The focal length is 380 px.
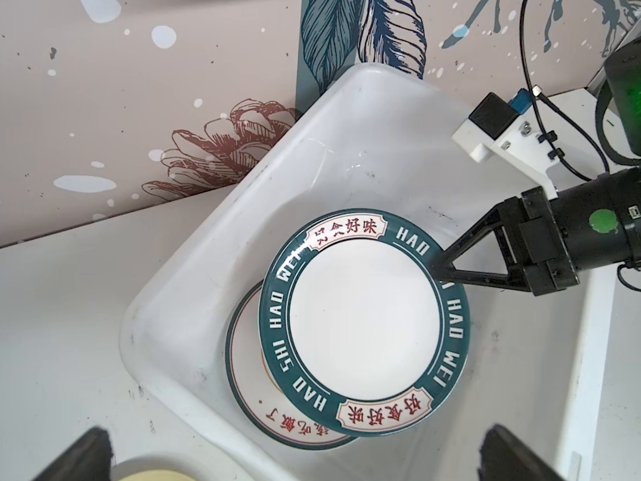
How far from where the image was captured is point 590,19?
0.646m

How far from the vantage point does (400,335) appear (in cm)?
34.5

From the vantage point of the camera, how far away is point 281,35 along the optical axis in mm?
428

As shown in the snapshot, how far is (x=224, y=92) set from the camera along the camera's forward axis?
1.466 feet

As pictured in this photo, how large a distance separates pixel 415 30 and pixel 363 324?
14.93 inches

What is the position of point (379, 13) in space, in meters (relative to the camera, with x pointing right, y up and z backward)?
(0.071, 0.261, -0.467)

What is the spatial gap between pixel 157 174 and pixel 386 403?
0.374 metres

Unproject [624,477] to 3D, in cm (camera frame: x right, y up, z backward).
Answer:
(29.8, -21.7, -40.9)

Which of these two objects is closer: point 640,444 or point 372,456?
point 372,456

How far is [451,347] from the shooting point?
34.0 centimetres

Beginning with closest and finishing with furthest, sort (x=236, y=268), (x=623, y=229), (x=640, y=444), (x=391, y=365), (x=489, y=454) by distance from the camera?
(x=489, y=454), (x=623, y=229), (x=391, y=365), (x=236, y=268), (x=640, y=444)

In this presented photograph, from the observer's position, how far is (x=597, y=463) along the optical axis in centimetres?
41.2

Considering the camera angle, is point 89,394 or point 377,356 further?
point 89,394

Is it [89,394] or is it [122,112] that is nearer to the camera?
[89,394]

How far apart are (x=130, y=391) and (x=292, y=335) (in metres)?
0.186

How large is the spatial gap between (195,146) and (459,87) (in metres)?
0.433

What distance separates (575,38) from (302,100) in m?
0.503

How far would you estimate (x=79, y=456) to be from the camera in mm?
81

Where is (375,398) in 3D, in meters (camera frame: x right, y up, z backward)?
(0.045, -0.121, -0.326)

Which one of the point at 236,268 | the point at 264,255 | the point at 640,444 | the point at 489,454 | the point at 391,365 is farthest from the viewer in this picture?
the point at 640,444

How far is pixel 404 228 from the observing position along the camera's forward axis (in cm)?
36.1

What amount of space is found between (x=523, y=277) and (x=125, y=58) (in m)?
0.402

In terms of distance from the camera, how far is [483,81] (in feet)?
2.134
